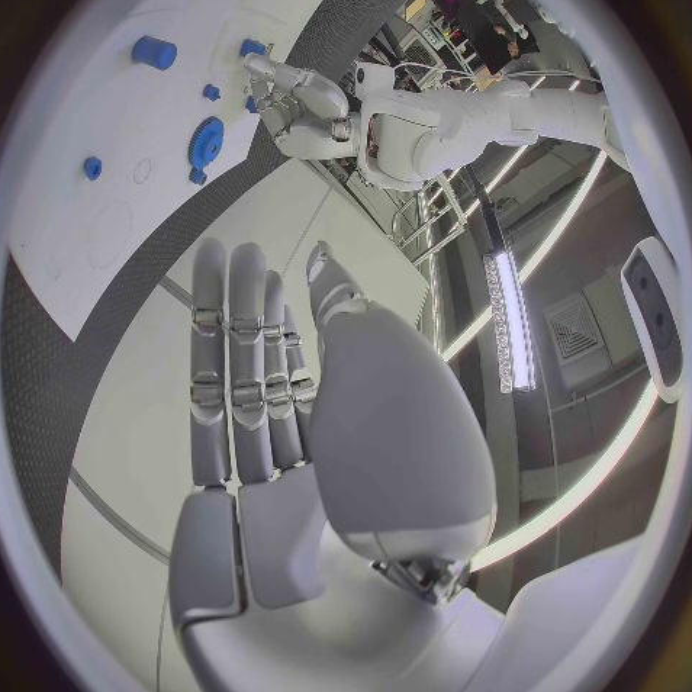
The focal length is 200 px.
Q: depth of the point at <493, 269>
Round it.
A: around 0.51 meters
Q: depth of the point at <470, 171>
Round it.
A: around 0.50 meters
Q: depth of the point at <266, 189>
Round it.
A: around 0.97 meters
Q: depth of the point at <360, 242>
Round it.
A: around 1.23 meters
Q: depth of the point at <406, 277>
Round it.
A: around 1.34 meters
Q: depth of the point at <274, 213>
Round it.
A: around 1.05 meters
